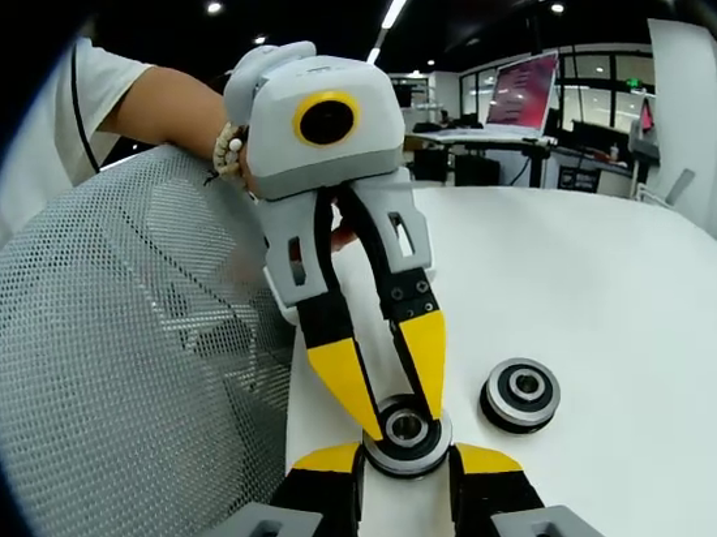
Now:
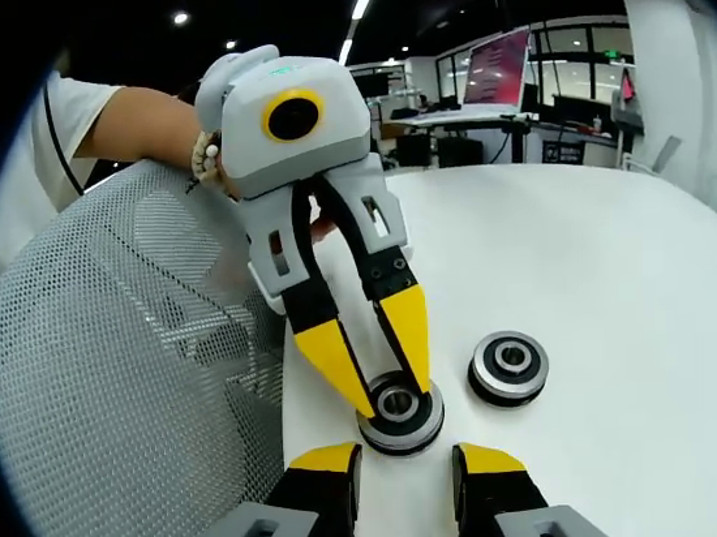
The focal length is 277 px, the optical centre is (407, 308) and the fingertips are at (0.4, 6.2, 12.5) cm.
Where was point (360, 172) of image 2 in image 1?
[389, 186]
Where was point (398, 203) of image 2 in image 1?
[425, 223]
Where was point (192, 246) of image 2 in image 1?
[205, 240]
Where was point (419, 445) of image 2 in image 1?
[425, 471]
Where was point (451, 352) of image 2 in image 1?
[464, 374]
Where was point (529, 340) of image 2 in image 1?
[544, 369]
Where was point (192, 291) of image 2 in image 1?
[199, 285]
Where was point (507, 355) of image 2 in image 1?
[521, 382]
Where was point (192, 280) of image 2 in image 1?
[201, 275]
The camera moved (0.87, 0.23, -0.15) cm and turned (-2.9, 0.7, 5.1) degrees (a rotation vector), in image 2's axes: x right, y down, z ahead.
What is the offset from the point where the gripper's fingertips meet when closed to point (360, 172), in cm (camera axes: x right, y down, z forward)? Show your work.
Same point in image 1: (389, 186)
Lens distortion: too large to triangulate
Depth by eye ≈ 13.2 cm
Right of the camera ≈ -2.5 cm
Down from the camera ≈ -7.2 cm
From the fingertips = (right, down, depth) − fingertips = (-2.5, -7.2, 13.2) − (0.4, 6.2, 12.5) = (-2.9, -13.4, 0.7) cm
Would closing now pinch that exact spot? no
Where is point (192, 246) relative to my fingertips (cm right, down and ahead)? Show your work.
Same point in image 1: (205, 240)
Lens distortion: too large to triangulate
Depth by eye ≈ 16.5 cm
Right of the camera ≈ -17.0 cm
Down from the camera ≈ -4.9 cm
From the fingertips = (right, down, depth) − fingertips = (-17.0, -4.9, 16.5) − (0.4, 6.2, 12.5) = (-17.4, -11.1, 4.0) cm
Would closing now pinch that exact spot? no
